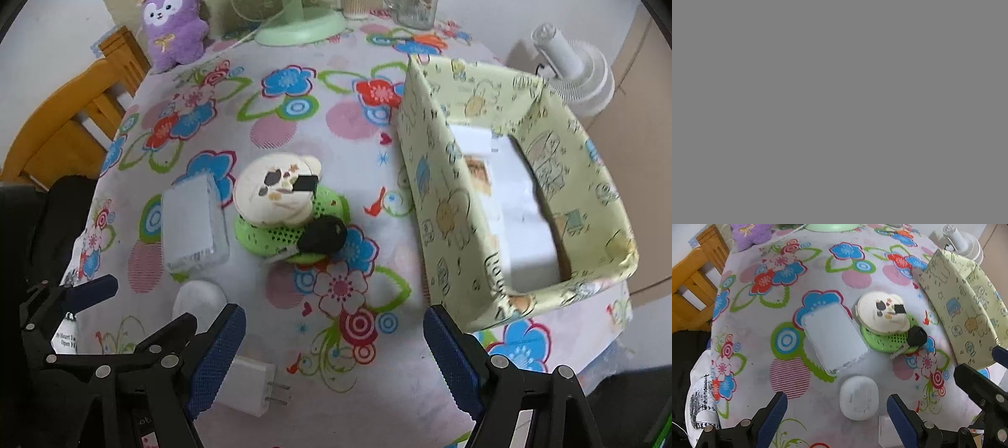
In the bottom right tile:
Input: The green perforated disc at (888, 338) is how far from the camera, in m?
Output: Close to 0.192 meters.
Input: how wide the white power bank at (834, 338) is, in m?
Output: Roughly 0.055 meters.
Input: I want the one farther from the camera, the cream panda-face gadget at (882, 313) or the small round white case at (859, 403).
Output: The more distant is the cream panda-face gadget.
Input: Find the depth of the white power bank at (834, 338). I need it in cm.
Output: 16.7 centimeters, roughly.
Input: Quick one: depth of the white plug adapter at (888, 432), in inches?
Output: Looks like 5.7 inches.
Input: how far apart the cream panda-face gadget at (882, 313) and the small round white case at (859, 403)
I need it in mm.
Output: Estimated: 127 millimeters.
